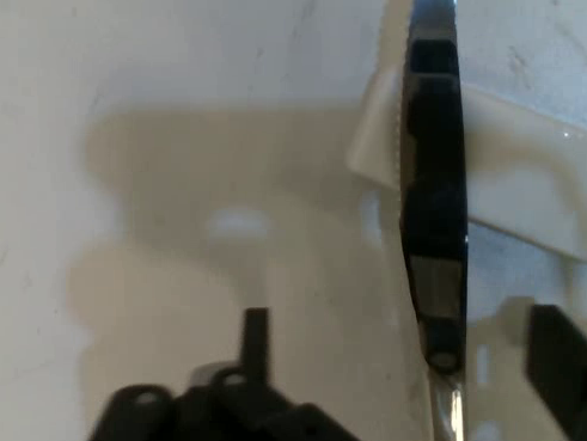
How long would a straight line from pixel [347, 356] to pixel [303, 25] be? (in cm) Reply in plain English. Answer: Measured point to point, pixel [347, 356] and pixel [303, 25] are 9.9 cm apart.
Tell me the distance from the viewpoint to pixel [190, 62]. (in cm) Reply in plain English. Answer: The distance between the camera and pixel [190, 62] comes out to 21.3 cm.
Camera-to-pixel [311, 71] range? (in cm) Reply in plain English. Answer: The range from the camera to pixel [311, 71] is 21.0 cm.
How far back from the lens is pixel [347, 356]? (in cm) Reply in plain English. Answer: Pixel [347, 356] lies at roughly 21.8 cm from the camera.
What distance separates pixel [79, 274] from the camera? (in cm) Reply in plain English. Answer: The z-distance from the camera to pixel [79, 274] is 22.4 cm.
Less than 12 cm between the lens and pixel [303, 25]? (yes/no) Answer: No
Work out how far pixel [234, 285] is from the camera's viewpoint. (in cm) Reply in plain English. Answer: From the lens, pixel [234, 285] is about 21.9 cm away.
